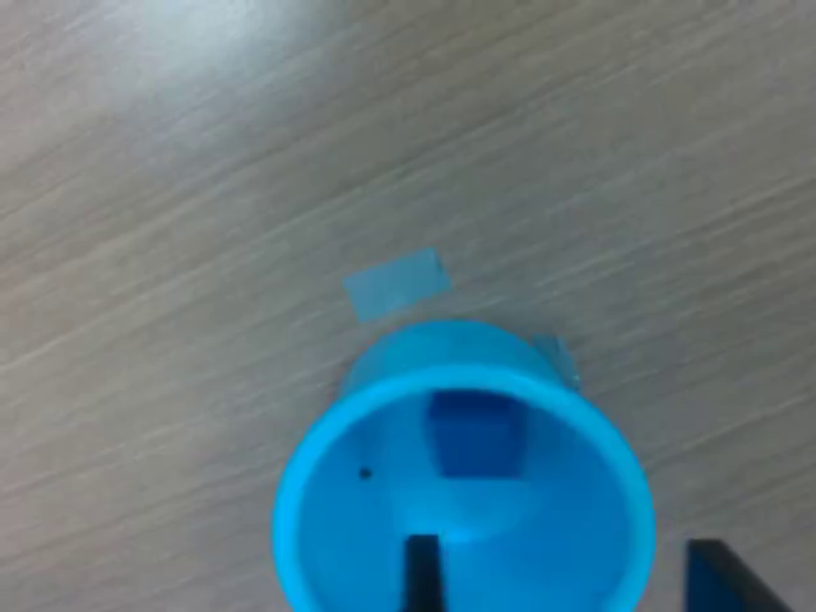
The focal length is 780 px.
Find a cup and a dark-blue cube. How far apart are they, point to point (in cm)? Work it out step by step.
Cup: pixel (320, 511), depth: about 23.0 cm
Dark-blue cube: pixel (474, 435), depth: about 24.2 cm
Difference in the image plane: about 5.1 cm
Depth difference = 24.2 - 23.0 = 1.2 cm
Distance = sqrt(difference in the image plane^2 + depth difference^2) = sqrt(5.1^2 + 1.2^2) = 5.2 cm
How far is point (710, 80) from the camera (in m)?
0.244
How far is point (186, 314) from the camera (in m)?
0.269
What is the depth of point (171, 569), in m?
0.296
